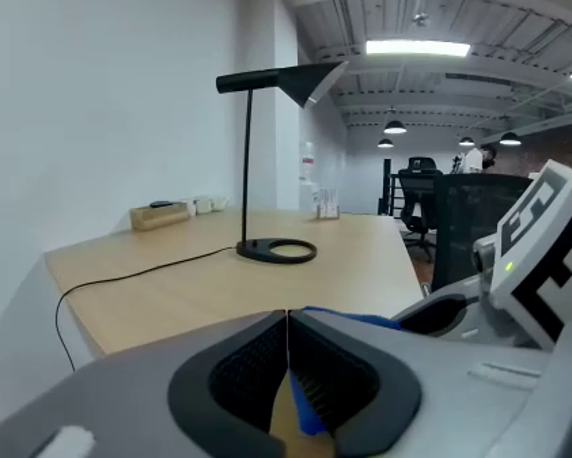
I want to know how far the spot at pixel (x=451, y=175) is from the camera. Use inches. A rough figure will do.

Its depth is about 21 inches.

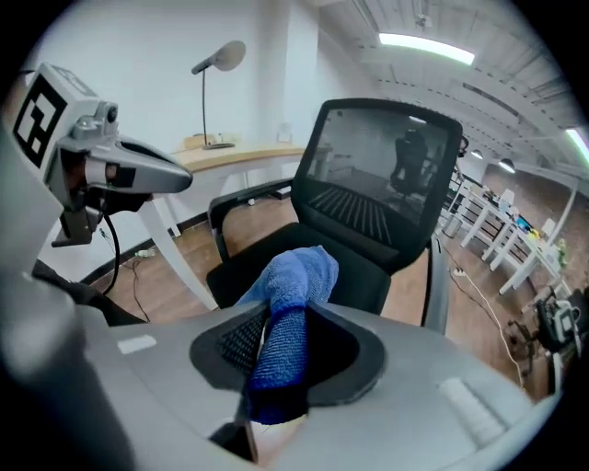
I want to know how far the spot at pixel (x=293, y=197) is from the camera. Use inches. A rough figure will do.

Its depth is about 22 inches.

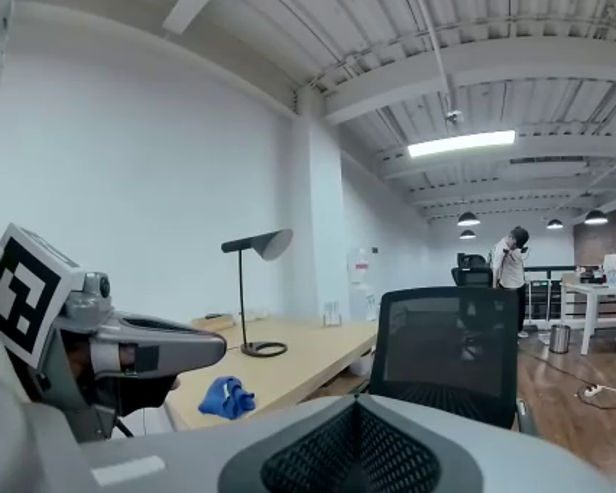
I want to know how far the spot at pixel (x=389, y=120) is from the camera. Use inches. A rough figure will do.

Its depth is about 101 inches.

